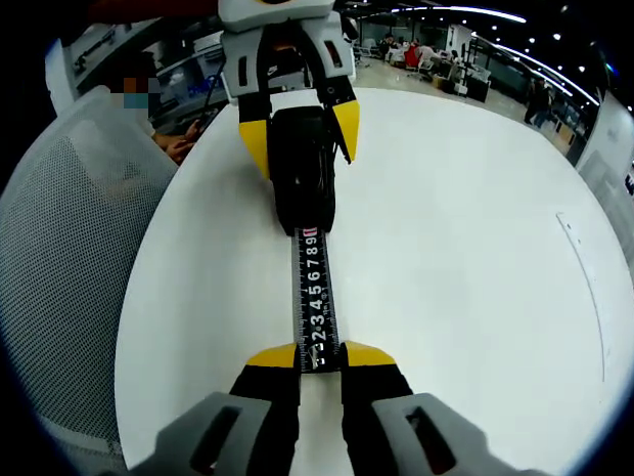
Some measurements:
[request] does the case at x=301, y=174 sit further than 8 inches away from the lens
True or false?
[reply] False.
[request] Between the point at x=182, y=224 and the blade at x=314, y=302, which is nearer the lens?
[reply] The blade at x=314, y=302.
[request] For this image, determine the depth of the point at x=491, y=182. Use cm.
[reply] 21.4 centimetres.
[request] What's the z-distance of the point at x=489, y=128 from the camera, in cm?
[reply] 33.9 centimetres.
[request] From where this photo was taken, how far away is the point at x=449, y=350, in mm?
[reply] 112 millimetres.
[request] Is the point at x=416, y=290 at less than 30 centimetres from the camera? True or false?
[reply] True.
